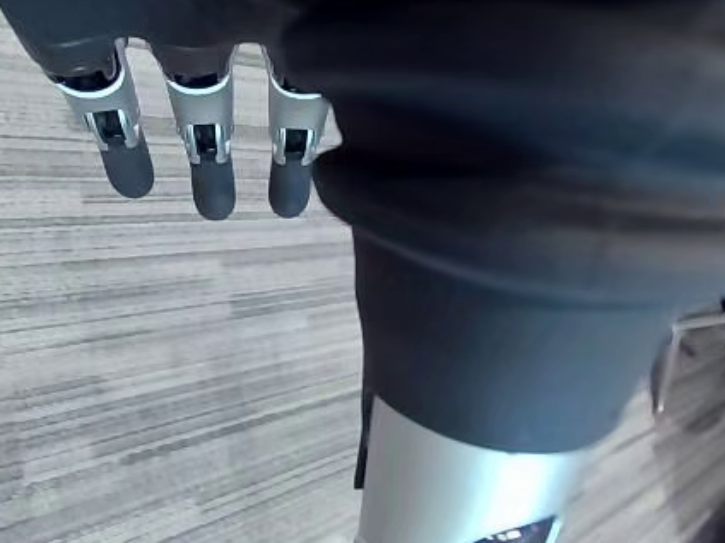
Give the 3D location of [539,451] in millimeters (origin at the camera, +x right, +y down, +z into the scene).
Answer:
(21, 21, 63)

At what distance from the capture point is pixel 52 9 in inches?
3.00

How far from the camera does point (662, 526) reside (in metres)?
1.314

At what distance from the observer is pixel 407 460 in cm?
6.9

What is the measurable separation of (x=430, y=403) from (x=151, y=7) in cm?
6.9

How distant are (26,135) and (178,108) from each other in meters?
0.523

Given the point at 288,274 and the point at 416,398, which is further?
the point at 288,274

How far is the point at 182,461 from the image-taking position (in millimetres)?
601

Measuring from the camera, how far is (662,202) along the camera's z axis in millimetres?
53

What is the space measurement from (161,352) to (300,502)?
0.281 metres

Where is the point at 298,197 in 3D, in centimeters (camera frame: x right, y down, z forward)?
(-2.3, -2.6, 18.1)

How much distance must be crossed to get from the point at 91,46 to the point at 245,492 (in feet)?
2.121

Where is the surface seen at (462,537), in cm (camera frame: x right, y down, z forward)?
(1.3, 3.5, 6.8)

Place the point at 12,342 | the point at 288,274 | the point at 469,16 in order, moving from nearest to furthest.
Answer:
the point at 469,16, the point at 12,342, the point at 288,274

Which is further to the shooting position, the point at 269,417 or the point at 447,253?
the point at 269,417

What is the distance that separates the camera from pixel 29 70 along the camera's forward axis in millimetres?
571

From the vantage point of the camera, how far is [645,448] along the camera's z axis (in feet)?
4.414

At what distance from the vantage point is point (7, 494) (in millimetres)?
488

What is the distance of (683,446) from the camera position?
1480 millimetres

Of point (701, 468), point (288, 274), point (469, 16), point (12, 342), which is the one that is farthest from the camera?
point (701, 468)

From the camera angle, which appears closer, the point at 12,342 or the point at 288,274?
the point at 12,342

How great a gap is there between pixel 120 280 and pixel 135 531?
286 millimetres

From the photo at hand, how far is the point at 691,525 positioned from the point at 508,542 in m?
1.700
